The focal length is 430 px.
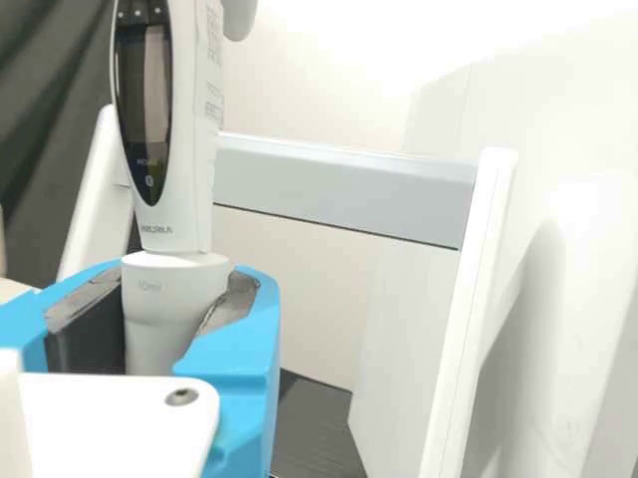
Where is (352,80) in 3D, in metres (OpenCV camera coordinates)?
(0.073, -0.394, 1.079)

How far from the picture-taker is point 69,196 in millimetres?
1023

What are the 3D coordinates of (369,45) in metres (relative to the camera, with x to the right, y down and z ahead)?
(0.111, -0.467, 1.054)

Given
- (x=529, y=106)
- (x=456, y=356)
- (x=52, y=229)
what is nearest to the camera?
(x=456, y=356)

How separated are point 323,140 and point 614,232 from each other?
37.33 inches

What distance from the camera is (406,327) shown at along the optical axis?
1.432ft

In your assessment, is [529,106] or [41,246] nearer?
[529,106]

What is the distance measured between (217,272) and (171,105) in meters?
0.042

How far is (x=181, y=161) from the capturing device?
0.106 meters

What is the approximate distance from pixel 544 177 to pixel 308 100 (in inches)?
36.36

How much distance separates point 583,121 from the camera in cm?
24.8

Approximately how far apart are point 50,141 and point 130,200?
758mm

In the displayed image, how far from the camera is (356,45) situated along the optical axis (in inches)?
41.88

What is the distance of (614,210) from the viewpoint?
221 millimetres

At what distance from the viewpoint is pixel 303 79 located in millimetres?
1120

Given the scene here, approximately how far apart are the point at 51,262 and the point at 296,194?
1035mm

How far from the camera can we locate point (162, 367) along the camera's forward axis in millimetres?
114

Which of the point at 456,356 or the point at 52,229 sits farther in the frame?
the point at 52,229

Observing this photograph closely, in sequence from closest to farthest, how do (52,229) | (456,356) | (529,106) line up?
(456,356), (529,106), (52,229)

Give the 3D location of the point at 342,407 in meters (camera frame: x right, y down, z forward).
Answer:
(0.032, 0.275, 0.709)

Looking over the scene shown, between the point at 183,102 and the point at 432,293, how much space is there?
0.325 meters

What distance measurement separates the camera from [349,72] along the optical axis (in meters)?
1.078

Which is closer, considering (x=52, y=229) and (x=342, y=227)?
(x=342, y=227)
